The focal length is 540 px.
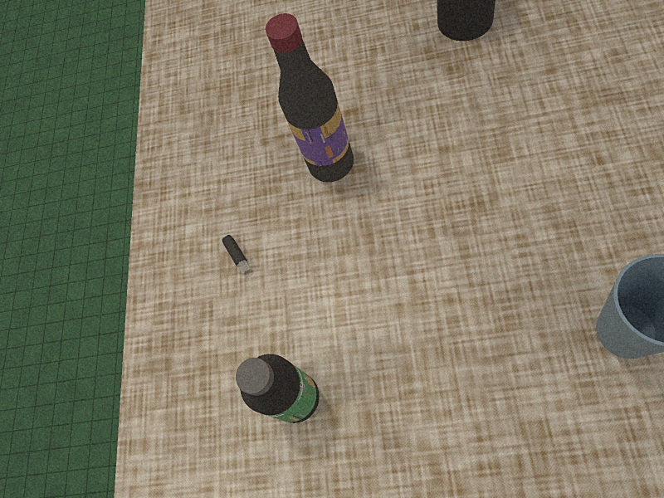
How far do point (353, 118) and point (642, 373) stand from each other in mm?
443

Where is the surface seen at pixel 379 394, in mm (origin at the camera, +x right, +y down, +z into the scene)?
(51, 154, 568)

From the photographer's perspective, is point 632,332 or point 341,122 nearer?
point 632,332

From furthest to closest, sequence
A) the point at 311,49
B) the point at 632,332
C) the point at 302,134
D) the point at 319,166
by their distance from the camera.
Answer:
the point at 311,49
the point at 319,166
the point at 302,134
the point at 632,332

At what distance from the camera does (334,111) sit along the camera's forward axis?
0.575 m

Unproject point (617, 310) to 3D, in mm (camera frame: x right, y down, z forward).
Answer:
(240, 51, 450)

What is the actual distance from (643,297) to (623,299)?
0.018 meters

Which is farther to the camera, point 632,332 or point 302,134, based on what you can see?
point 302,134

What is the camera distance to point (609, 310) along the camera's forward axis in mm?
477

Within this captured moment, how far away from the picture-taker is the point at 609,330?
497mm

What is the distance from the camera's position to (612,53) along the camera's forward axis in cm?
67.2

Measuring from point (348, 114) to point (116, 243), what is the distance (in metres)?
0.997

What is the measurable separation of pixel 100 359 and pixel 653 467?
1235 mm

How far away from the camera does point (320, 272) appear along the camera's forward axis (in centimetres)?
63.4

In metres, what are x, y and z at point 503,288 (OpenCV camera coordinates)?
(0.187, 0.043, 0.586)

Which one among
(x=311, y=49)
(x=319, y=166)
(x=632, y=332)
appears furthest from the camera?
(x=311, y=49)

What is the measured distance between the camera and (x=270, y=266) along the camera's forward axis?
65.0cm

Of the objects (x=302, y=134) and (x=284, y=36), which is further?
(x=302, y=134)

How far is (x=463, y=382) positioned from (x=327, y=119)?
0.311 metres

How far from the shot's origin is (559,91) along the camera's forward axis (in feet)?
2.185

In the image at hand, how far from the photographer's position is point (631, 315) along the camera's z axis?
1.793 feet

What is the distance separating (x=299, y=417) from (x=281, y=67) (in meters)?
0.346

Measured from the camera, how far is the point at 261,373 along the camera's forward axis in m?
0.453
